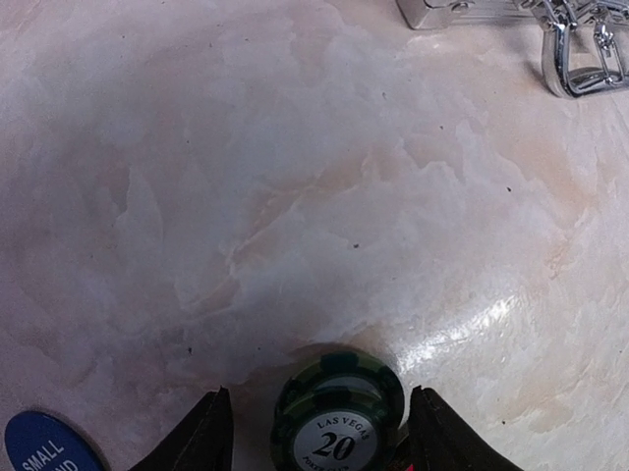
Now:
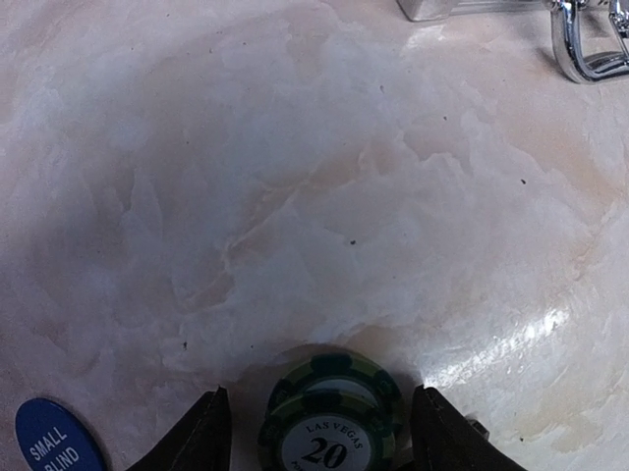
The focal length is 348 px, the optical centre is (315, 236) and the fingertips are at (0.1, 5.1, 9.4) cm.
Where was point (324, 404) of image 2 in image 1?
[334, 401]
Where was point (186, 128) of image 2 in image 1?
[185, 126]
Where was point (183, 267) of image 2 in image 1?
[186, 271]
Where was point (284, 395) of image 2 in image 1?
[294, 395]
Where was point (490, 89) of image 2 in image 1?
[483, 101]
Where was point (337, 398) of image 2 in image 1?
[346, 395]
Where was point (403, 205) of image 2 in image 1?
[402, 210]
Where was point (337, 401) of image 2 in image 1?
[346, 398]
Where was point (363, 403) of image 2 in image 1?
[369, 398]
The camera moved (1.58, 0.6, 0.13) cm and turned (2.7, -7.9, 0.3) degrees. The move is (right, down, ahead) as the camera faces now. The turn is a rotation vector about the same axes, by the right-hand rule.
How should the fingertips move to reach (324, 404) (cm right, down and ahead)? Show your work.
Same point in image 1: (334, 401)
Lens distortion: significant, but it mostly cancels in the depth
Corrected for the turn = (334, 401) rotated by (-2.7, 7.9, -0.3) degrees = (385, 425)
Disparity in x = 385 - 324 = 61 px
Pixels from centre = 385 - 315 = 70 px
Depth = (focal length * move right - pixels from centre * move ahead) / disparity = (348 * 1.58 - 70 * 0.13) / 61 = (549.84 - 9.1) / 61 = 540.74 / 61 = 8.9 cm
Right of the camera ≈ 0.3 cm
Down from the camera ≈ 4.7 cm
Offset = (right, down, depth) - fingertips = (0.3, 4.7, 8.9) - (0.1, 5.1, 9.4) = (0.2, -0.4, -0.5) cm
Would closing now pinch that exact spot? yes
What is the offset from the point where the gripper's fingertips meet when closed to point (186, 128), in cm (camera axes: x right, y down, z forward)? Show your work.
Same point in image 1: (185, 126)
Lens distortion: significant, but it mostly cancels in the depth
Corrected for the turn = (185, 126) rotated by (-2.7, 7.9, -0.3) degrees = (238, 148)
Disparity in x = 238 - 186 = 52 px
Pixels from centre = 238 - 315 = -77 px
Depth = (focal length * move right - pixels from centre * move ahead) / disparity = (348 * 1.58 - (-77) * 0.13) / 52 = (549.84 - (-10.01)) / 52 = 559.85 / 52 = 10.8 cm
Right of the camera ≈ -4.4 cm
Down from the camera ≈ -3.6 cm
Offset = (right, down, depth) - fingertips = (-4.4, -3.6, 10.8) - (0.1, 5.1, 9.4) = (-4.5, -8.7, 1.4) cm
Would closing now pinch that exact spot? no
